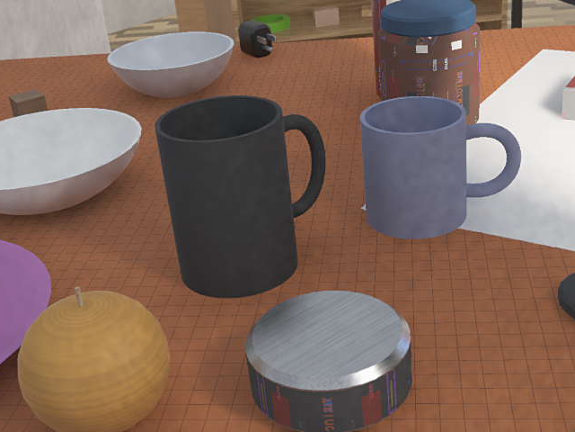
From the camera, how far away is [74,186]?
64.3 centimetres

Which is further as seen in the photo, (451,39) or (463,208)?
(451,39)

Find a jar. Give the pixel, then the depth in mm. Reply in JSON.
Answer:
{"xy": [430, 52], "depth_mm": 700}

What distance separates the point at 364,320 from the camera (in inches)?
17.68

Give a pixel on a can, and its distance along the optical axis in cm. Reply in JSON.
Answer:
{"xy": [330, 362], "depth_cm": 42.1}

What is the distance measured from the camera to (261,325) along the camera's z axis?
455mm

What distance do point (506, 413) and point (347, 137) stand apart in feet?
1.249

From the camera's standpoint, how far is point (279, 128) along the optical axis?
1.719ft

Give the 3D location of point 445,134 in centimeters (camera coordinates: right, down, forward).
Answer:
(10.2, -5.3, 56.0)

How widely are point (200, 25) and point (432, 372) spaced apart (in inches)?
86.48

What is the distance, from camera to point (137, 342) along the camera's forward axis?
0.417m

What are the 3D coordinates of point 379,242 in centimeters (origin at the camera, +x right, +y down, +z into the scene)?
(6.3, 1.8, 59.2)

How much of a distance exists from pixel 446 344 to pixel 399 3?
0.366 m

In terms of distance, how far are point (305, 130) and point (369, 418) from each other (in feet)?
0.711

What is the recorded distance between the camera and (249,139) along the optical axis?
504 mm

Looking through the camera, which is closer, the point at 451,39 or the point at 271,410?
the point at 271,410

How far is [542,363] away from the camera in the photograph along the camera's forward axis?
18.09 inches

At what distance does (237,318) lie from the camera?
1.728 feet

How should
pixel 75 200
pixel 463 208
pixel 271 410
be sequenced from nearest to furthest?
pixel 271 410, pixel 463 208, pixel 75 200

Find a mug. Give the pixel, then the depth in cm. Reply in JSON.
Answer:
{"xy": [234, 192], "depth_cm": 51.4}
